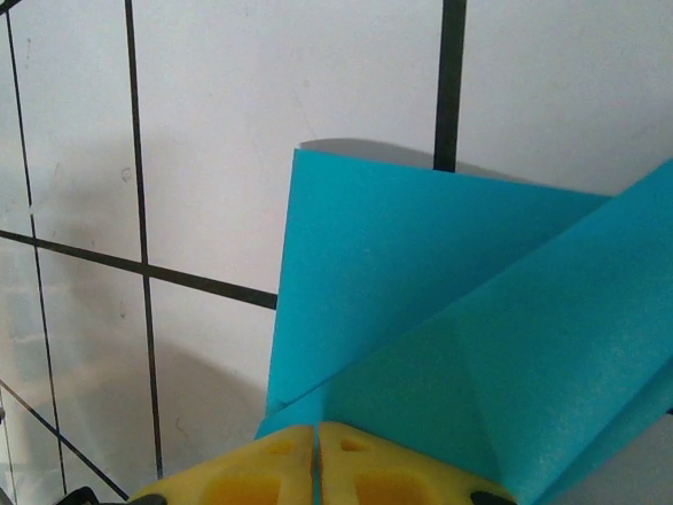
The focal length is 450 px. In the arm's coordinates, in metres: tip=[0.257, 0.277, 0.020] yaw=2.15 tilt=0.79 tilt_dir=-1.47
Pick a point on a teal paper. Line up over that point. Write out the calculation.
Teal paper: pixel (529, 379)
Where the gripper would land: (345, 430)
Offset right in the picture ≈ 0.040 m
Offset up in the picture ≈ 0.023 m
Picture right, in the arm's axes = (cos(yaw), sin(yaw)) = (cos(2.15), sin(2.15)) = (-0.547, 0.837)
Picture up, in the arm's axes = (-sin(yaw), cos(yaw)) = (-0.837, -0.547)
Move = offset right × picture right + offset up × picture up = 0.040 × (-0.547, 0.837) + 0.023 × (-0.837, -0.547) = (-0.041, 0.021) m
Goal = tip + move = (0.257, 0.277) + (-0.041, 0.021) = (0.216, 0.298) m
Distance to move = √((-0.041)² + 0.021²) = 0.046 m
Already lined up (within 0.02 m)? 0.046 ≥ 0.02, so no
